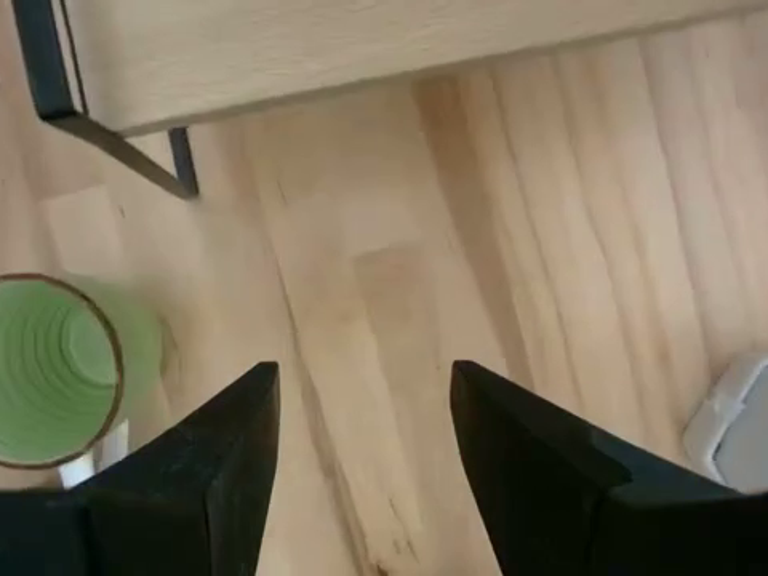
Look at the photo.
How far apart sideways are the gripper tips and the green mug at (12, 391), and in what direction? Roughly 15.9 centimeters left for the green mug at (12, 391).
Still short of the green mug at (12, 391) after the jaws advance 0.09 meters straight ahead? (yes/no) yes
